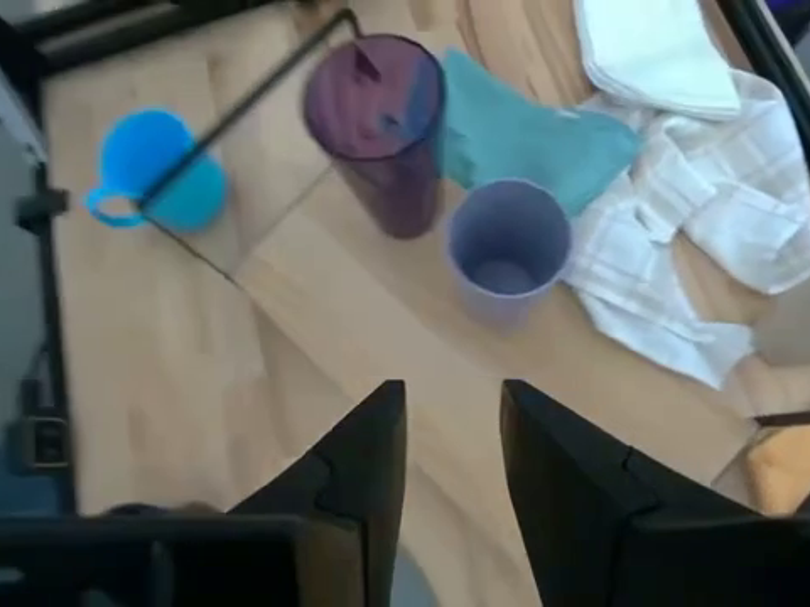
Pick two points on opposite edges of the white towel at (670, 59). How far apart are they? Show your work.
Physical size ≈ 12.4 cm
Endpoints: (584, 59), (723, 59)
Size in pixels = 723 - 584 = 139 px
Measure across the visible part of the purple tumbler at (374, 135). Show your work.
Physical size ≈ 8.2 cm
Endpoints: (309, 131), (440, 139)
Size in pixels = √((440 - 309)² + (139 - 131)²) = 131 px
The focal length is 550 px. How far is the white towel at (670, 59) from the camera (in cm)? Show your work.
Distance from the camera = focal length × physical size / size in pixels = 550 × 12.4 / 139 = 49.1 cm
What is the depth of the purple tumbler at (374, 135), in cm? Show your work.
Distance from the camera = focal length × physical size / size in pixels = 550 × 8.2 / 131 = 34.4 cm
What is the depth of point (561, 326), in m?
0.44
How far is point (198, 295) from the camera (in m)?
0.54
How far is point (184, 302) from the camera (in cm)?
53.5
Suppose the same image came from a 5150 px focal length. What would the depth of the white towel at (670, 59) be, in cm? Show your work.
Distance from the camera = focal length × physical size / size in pixels = 5150 × 12.4 / 139 = 459.4 cm
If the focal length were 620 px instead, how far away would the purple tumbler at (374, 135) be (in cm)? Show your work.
Distance from the camera = focal length × physical size / size in pixels = 620 × 8.2 / 131 = 38.8 cm
